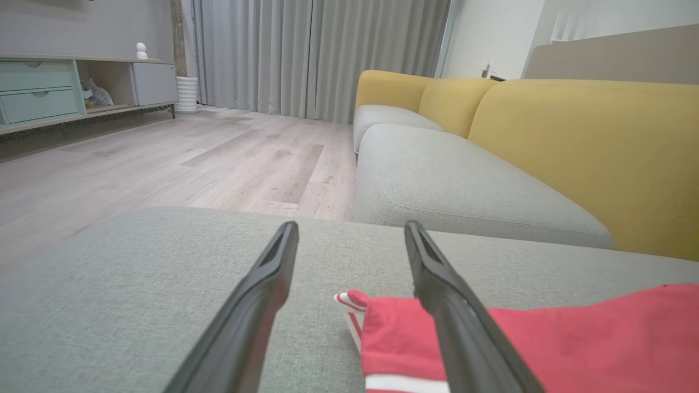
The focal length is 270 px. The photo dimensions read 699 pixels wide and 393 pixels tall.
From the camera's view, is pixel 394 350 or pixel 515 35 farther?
pixel 515 35

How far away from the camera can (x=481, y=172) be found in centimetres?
74.1

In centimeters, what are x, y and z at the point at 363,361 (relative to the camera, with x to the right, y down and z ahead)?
(0.9, 9.0, 15.5)

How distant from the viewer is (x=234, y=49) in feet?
10.323

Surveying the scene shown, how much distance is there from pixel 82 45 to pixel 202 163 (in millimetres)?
1451

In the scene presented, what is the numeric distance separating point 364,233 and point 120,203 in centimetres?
114.6

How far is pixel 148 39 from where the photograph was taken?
241.0 centimetres

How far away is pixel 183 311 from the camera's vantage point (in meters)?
0.205

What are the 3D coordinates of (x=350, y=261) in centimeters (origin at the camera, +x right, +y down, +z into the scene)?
(0.1, 5.7, 28.7)

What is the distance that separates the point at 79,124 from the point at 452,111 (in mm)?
2725

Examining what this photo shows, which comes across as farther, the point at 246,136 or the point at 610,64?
the point at 246,136

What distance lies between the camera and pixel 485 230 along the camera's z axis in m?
0.547

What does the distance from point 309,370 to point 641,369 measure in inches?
9.03

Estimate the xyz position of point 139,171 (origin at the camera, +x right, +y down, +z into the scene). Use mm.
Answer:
(-1067, -190, 1329)

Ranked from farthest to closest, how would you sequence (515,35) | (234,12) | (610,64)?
1. (234,12)
2. (515,35)
3. (610,64)

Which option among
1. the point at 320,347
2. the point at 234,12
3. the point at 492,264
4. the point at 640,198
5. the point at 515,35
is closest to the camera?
the point at 320,347

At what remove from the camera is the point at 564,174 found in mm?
814

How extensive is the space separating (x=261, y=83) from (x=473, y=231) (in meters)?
3.472

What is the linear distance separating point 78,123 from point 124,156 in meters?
0.940

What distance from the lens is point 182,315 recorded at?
0.201m

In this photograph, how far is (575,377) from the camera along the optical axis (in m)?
0.163

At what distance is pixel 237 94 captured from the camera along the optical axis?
334.9cm

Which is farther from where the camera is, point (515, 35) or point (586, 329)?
point (515, 35)
